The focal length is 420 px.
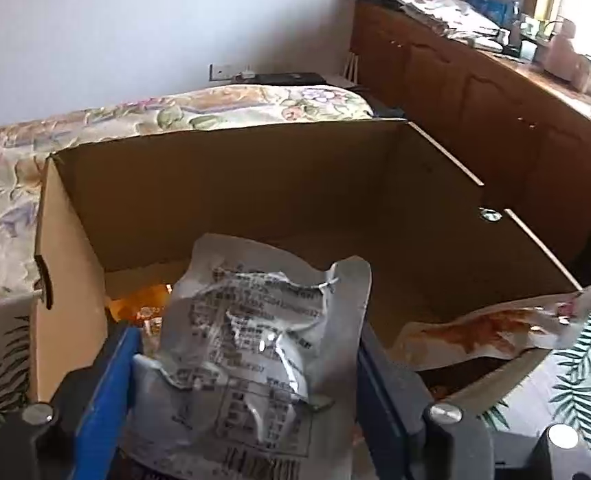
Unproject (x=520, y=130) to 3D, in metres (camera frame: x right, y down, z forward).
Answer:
(0.818, -0.376, 1.325)

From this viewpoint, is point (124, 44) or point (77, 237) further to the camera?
point (124, 44)

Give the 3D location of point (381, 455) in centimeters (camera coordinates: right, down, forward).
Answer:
(2.0, 4.7, 8.3)

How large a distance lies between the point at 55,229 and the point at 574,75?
69.21 inches

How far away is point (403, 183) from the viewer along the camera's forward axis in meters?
0.39

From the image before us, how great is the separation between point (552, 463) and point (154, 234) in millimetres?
329

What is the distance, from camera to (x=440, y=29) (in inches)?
59.04

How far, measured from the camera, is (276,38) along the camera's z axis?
6.416 feet

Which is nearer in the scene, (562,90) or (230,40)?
(562,90)

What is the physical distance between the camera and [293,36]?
6.504ft

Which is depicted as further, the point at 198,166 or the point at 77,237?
the point at 198,166

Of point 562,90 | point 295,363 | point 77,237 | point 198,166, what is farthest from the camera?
point 562,90

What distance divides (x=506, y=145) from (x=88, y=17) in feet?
5.87

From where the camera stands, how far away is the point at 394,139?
1.245ft

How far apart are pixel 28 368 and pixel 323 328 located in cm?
26.6

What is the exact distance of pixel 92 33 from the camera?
154.7 centimetres

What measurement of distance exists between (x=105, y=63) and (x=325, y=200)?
1.73 metres

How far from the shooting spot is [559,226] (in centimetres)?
125.6

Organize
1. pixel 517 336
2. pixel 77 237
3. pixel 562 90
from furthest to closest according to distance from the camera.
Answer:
pixel 562 90, pixel 77 237, pixel 517 336

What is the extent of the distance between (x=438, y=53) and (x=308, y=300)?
1778mm

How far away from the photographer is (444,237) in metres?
0.35

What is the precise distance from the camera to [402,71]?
72.04 inches

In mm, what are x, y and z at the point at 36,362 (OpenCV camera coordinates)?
(-106, 53, 146)
